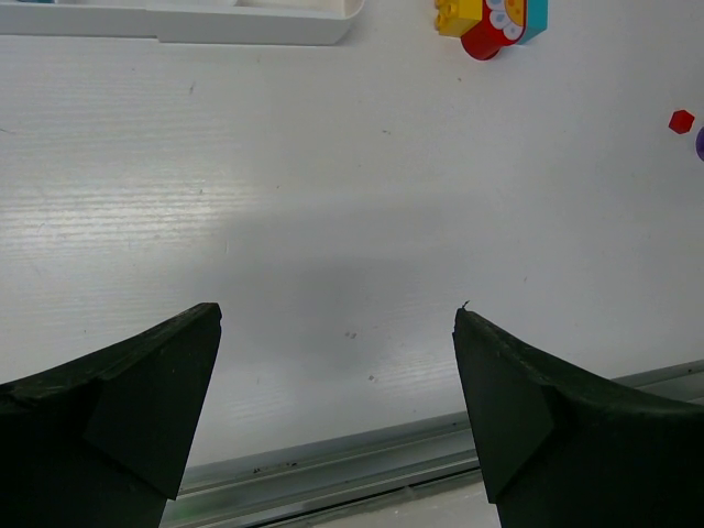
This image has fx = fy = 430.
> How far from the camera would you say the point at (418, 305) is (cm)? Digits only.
35.4
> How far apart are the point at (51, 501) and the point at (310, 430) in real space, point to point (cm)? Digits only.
28.4
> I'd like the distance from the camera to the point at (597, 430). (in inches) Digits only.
2.4
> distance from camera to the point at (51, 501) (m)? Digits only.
0.071
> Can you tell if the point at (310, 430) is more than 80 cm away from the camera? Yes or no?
no
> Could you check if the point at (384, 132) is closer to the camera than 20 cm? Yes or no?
no
